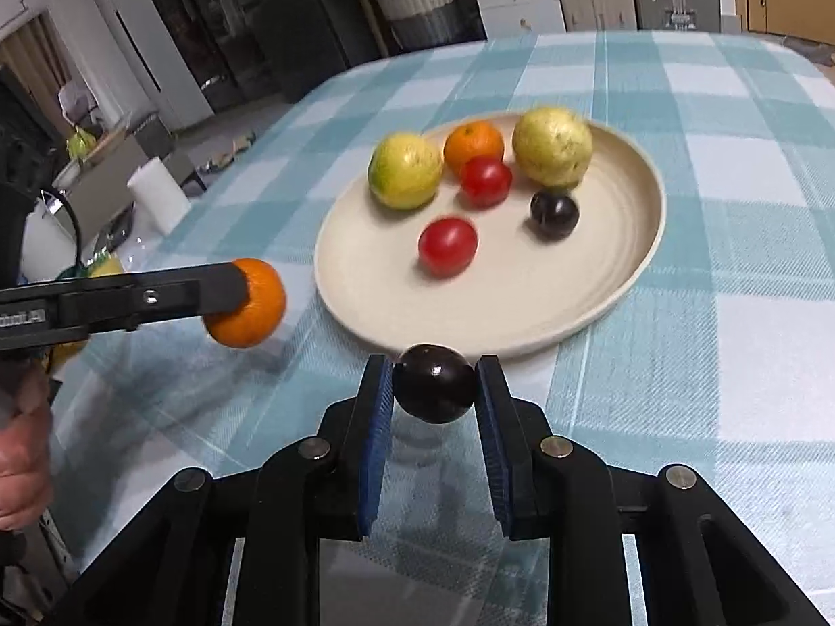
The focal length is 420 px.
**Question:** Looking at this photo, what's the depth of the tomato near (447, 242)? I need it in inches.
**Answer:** 8.0

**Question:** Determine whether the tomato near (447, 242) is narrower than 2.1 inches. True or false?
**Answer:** True

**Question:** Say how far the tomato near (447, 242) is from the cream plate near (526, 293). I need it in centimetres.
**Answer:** 4.6

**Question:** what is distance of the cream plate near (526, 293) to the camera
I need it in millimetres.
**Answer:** 198

